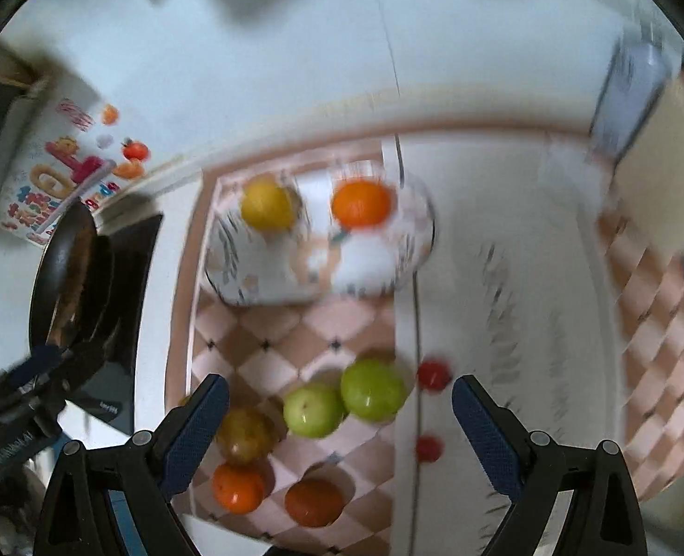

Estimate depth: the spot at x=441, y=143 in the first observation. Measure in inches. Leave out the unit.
13.5

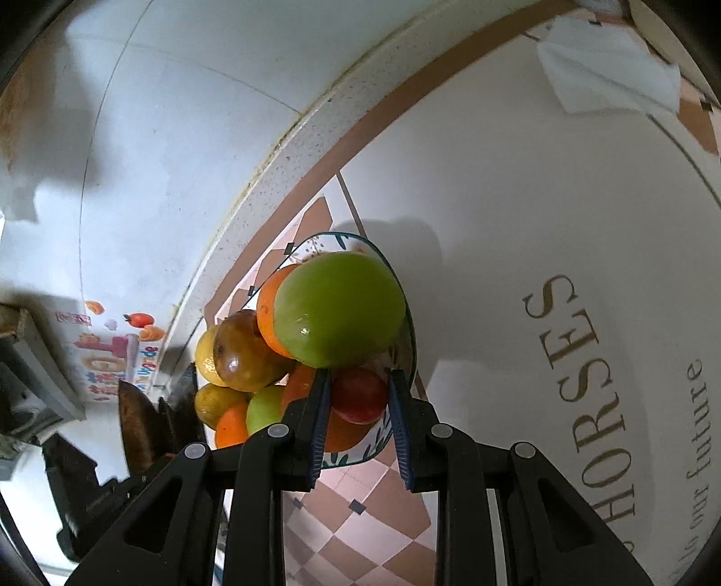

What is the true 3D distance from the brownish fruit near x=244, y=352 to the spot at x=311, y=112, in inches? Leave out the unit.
8.4

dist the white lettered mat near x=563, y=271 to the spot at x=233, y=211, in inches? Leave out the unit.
12.5

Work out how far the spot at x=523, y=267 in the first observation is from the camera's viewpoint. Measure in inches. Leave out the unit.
10.4

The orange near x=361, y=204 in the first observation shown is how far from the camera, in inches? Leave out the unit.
11.0

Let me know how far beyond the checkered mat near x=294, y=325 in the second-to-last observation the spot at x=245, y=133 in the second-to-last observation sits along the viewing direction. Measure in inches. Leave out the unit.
3.3

